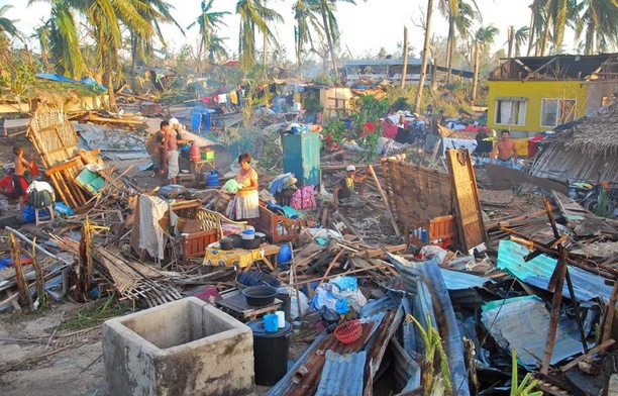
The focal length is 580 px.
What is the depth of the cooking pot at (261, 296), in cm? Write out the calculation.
Edge pixels: (243, 295), (277, 290)
True size ≈ 38.0 cm
Apparent size = √((277 - 243)² + (295 - 290)²) = 34 px
Distance from the camera = focal length × true size / apparent size = 580 × 38.0 / 34 = 648.2 cm
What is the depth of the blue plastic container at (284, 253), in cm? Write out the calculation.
Edge pixels: (284, 244), (284, 263)
True size ≈ 30.5 cm
Apparent size = 263 - 244 = 19 px
Distance from the camera = focal length × true size / apparent size = 580 × 30.5 / 19 = 931.1 cm
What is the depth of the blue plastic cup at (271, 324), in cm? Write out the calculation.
Edge pixels: (271, 313), (271, 332)
True size ≈ 19.0 cm
Apparent size = 332 - 313 = 19 px
Distance from the camera = focal length × true size / apparent size = 580 × 19.0 / 19 = 580.0 cm
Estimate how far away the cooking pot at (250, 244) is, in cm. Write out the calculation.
Edge pixels: (241, 244), (261, 242)
True size ≈ 29.3 cm
Apparent size = √((261 - 241)² + (244 - 242)²) = 20 px
Distance from the camera = focal length × true size / apparent size = 580 × 29.3 / 20 = 849.7 cm
